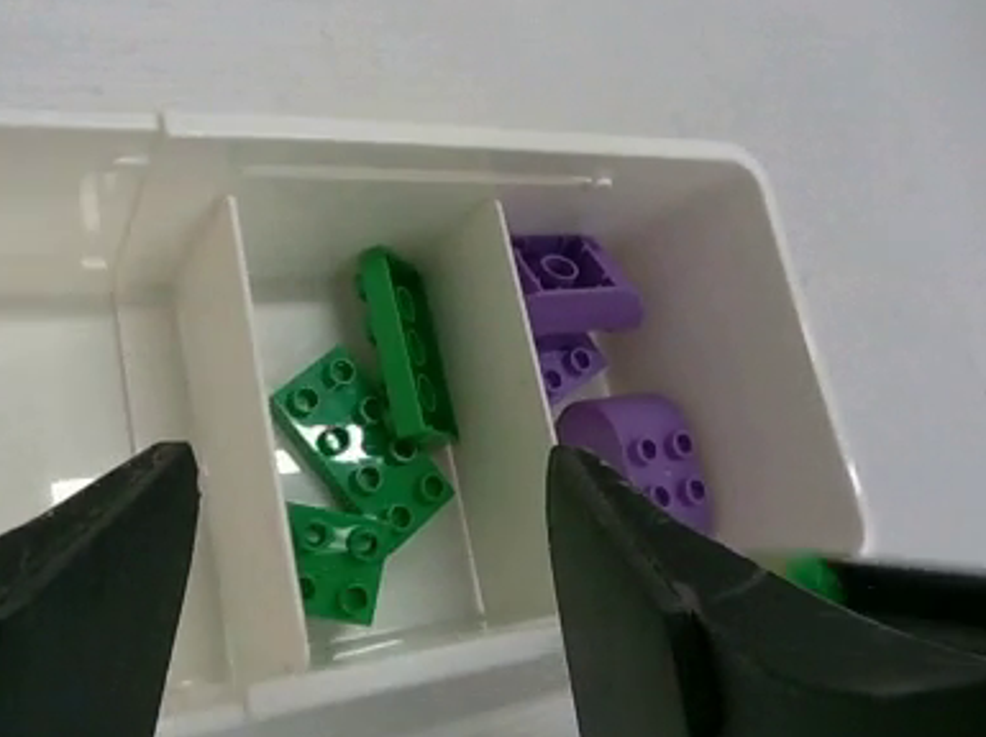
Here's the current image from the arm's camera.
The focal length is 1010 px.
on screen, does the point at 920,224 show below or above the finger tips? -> above
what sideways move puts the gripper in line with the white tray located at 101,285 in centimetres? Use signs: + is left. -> 9.3
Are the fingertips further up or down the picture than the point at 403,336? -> down
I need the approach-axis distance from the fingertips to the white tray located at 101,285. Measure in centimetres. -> 13.1
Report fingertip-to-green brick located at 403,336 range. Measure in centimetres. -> 18.1
